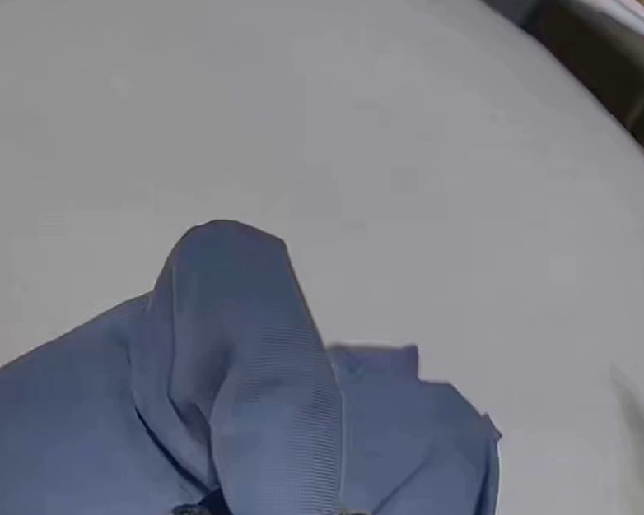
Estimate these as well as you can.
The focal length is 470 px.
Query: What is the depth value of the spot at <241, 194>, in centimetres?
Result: approximately 28.1 cm
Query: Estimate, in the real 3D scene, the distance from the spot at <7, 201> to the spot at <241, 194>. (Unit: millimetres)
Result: approximately 141 mm
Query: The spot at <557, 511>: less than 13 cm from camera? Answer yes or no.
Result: no
